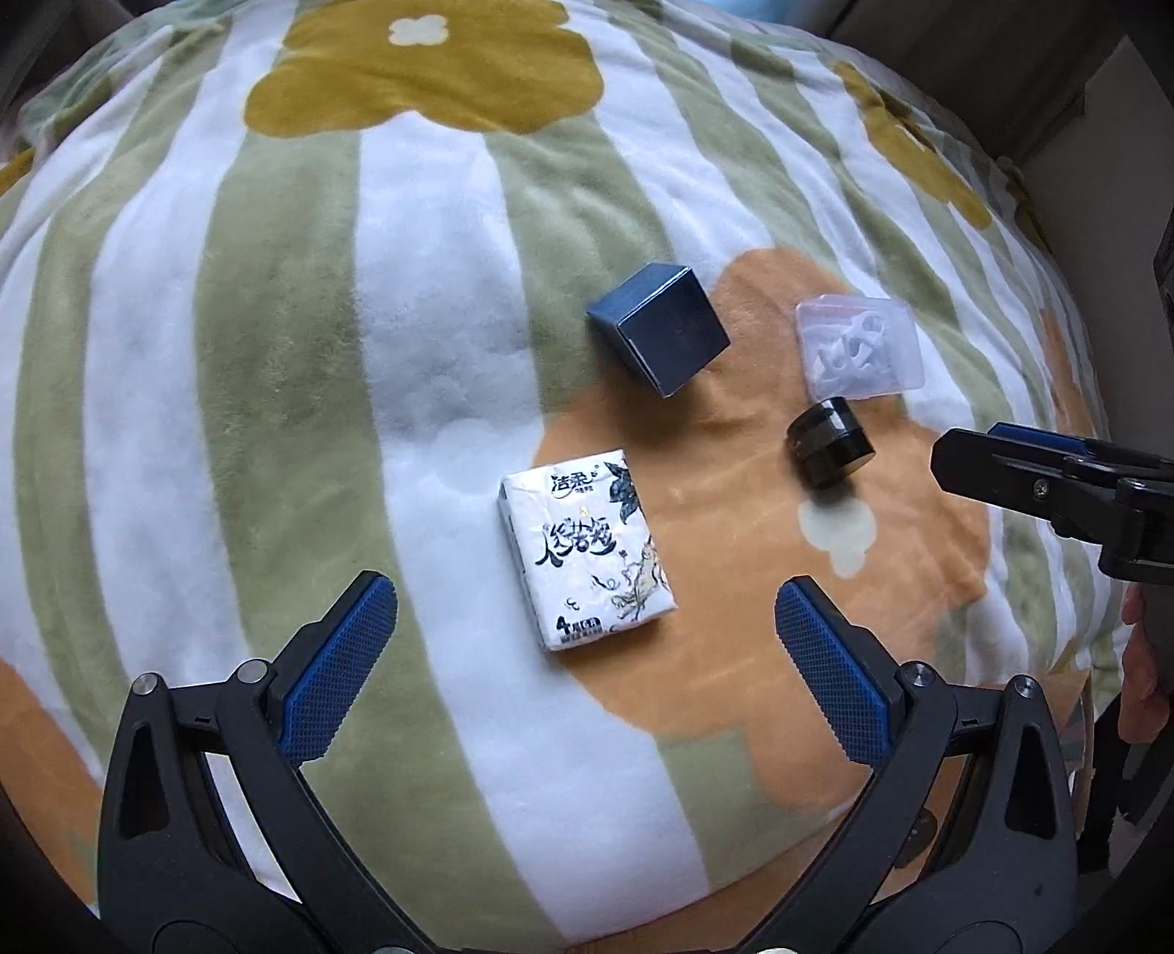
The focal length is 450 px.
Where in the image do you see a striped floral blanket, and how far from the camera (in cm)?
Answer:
(x=220, y=368), 13.1 cm
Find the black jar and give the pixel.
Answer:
(x=830, y=440)
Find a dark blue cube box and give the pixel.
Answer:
(x=656, y=326)
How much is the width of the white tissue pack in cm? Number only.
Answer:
4.6
